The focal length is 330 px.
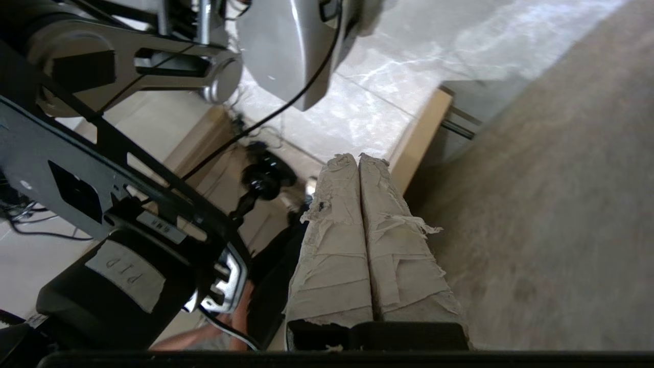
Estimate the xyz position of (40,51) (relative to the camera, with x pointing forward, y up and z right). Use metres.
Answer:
(0.334, 0.141, -0.304)

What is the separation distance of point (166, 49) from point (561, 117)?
1.988 feet

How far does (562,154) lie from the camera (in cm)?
40.0

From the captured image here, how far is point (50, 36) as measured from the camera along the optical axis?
339 mm

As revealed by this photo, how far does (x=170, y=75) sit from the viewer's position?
21.35 inches

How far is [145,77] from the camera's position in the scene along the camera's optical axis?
1.609 feet

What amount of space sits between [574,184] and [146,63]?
600 millimetres

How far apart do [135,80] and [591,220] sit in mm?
583

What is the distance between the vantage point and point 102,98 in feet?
1.403

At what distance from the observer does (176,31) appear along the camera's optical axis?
25.82 inches

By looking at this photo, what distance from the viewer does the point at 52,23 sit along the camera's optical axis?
1.114 feet

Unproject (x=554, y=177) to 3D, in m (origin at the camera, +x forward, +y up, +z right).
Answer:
(0.390, 0.010, 0.270)

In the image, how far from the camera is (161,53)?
20.28 inches

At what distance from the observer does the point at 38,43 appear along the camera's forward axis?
330 millimetres

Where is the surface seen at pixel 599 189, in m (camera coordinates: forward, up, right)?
(0.307, -0.004, 0.255)
